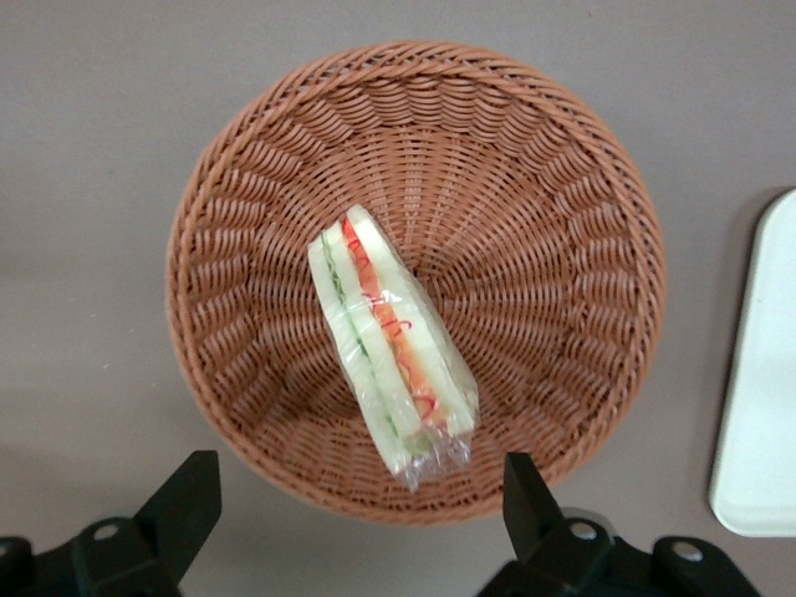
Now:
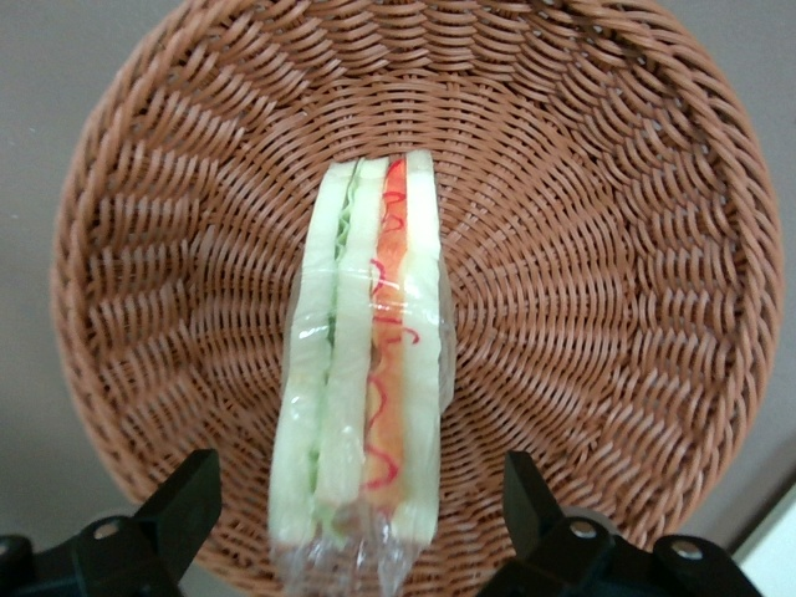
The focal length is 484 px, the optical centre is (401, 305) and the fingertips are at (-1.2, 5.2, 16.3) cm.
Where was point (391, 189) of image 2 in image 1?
[350, 240]
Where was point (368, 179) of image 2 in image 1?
[334, 243]
